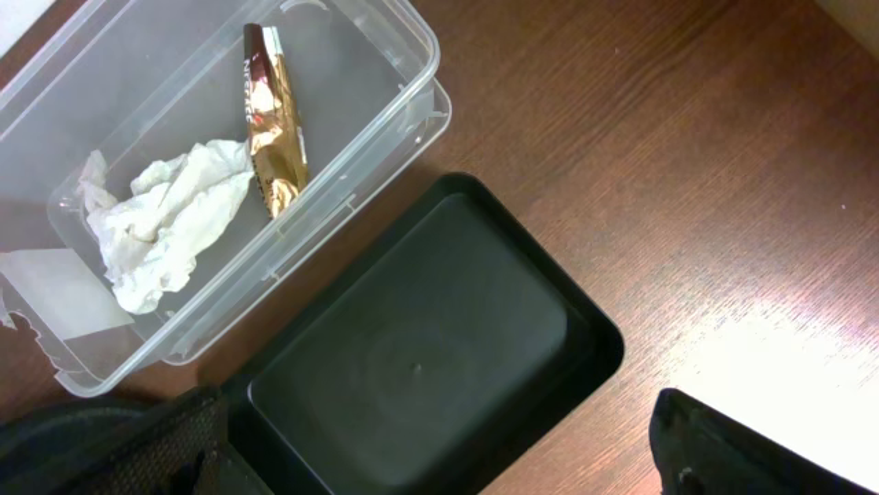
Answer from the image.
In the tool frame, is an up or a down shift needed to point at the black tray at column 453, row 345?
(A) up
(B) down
B
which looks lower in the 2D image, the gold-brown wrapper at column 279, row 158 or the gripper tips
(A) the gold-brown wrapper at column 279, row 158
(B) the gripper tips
B
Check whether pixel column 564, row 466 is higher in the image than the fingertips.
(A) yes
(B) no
B
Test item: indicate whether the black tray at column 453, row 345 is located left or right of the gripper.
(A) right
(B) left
A
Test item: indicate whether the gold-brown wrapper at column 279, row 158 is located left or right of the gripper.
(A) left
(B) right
A
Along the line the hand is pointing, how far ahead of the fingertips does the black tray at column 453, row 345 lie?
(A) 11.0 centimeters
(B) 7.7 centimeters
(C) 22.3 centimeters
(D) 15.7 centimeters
C
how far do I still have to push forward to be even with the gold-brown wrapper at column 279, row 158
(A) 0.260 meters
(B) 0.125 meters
A
